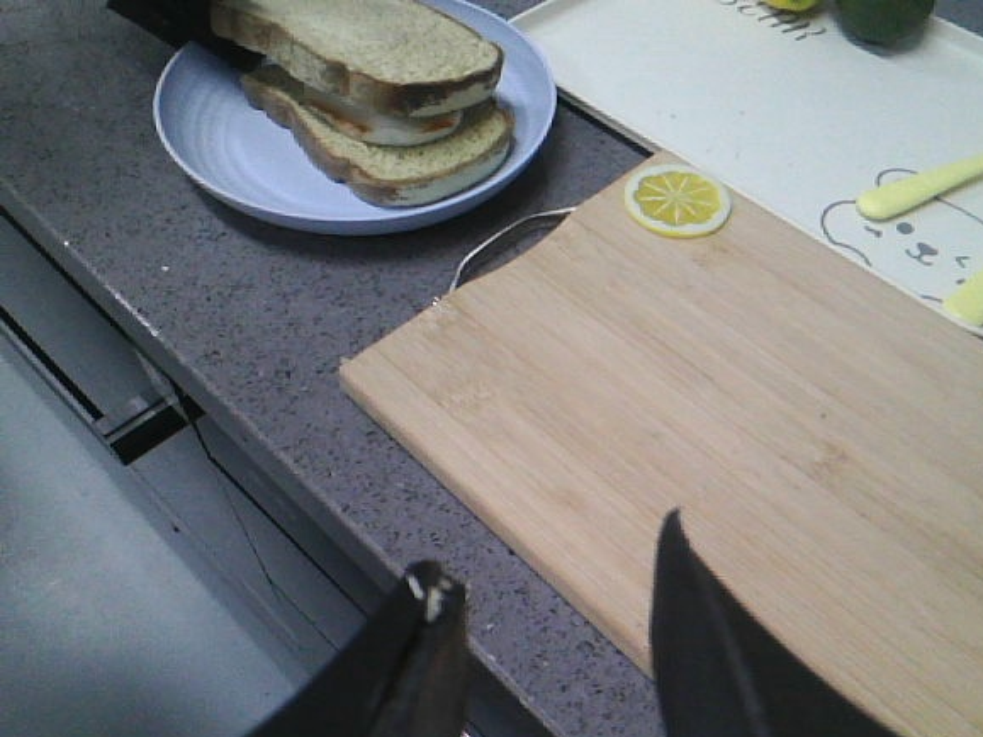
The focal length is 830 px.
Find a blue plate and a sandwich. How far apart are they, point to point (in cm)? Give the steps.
Blue plate: at (247, 160), depth ≈ 48.2 cm
Sandwich: at (382, 85), depth ≈ 42.4 cm
Gap across the image ≈ 9.1 cm
Depth gap = 48.2 − 42.4 = 5.8 cm
Straight-line distance = √(gap across the image² + depth gap²) = √(9.1² + 5.8²) = 10.8 cm
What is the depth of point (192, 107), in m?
0.49
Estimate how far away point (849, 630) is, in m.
0.32
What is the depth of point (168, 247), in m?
0.44
